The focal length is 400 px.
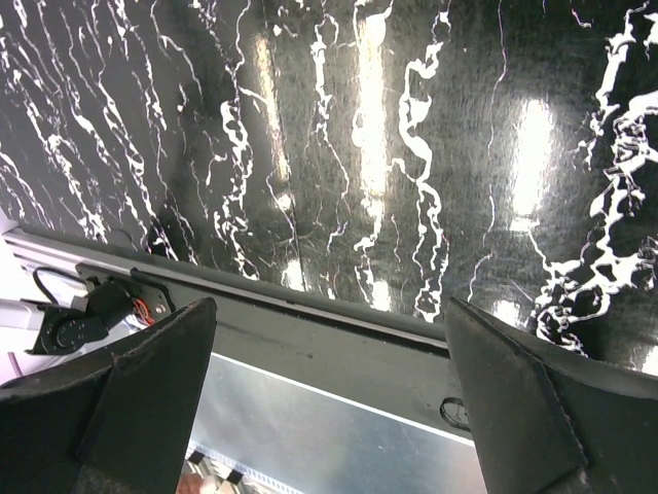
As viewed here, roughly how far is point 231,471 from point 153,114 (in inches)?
29.65

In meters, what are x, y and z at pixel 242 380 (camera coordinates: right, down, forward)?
(-0.139, 0.197, 0.615)

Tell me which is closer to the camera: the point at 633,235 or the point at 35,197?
the point at 633,235

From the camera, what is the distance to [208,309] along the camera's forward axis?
13.8 centimetres

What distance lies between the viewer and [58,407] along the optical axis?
0.064 m

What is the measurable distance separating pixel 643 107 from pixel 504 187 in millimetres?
90

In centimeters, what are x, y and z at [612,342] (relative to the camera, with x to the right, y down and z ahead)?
(22.4, 7.3, 31.9)

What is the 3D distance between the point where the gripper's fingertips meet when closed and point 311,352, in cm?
36.6

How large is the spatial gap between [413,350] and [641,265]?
0.707 ft

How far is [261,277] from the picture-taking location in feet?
1.536

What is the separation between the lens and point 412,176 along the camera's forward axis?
31.9 cm

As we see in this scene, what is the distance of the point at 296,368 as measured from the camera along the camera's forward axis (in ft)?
1.743

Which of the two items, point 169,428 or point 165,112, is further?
point 165,112

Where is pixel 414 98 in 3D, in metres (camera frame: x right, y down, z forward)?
(0.058, -0.109, 0.286)

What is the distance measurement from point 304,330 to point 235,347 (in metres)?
0.141

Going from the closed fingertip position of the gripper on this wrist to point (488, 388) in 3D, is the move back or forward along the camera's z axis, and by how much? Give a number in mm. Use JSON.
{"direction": "back", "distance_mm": 41}

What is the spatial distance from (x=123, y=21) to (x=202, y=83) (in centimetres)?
9.3

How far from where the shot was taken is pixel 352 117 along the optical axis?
315 mm

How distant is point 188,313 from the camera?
4.85 inches

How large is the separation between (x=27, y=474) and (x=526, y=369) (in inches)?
3.66

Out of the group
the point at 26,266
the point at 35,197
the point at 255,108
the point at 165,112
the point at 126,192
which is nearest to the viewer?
the point at 255,108

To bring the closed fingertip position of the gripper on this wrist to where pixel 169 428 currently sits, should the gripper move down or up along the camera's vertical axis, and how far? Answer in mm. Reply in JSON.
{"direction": "down", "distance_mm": 28}

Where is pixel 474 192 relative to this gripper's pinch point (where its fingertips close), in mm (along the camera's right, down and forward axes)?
(109, -64, 155)

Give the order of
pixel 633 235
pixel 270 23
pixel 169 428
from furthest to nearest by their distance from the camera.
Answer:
pixel 270 23, pixel 633 235, pixel 169 428

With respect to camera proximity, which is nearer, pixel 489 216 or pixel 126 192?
pixel 489 216

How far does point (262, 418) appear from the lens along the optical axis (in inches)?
25.78

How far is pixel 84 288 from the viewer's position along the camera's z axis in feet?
2.239
